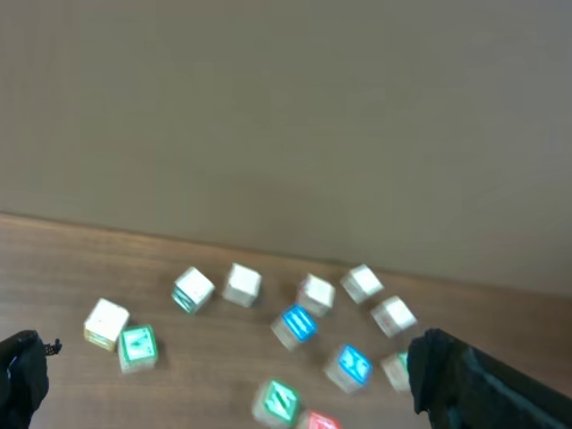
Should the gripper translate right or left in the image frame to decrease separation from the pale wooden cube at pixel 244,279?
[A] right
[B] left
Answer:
[A]
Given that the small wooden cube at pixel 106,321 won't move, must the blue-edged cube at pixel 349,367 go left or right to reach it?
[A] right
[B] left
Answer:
[B]
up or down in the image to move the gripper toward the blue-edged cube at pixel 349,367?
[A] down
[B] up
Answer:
[A]
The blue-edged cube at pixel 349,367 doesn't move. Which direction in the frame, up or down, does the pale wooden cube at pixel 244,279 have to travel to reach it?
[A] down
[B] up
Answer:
[A]
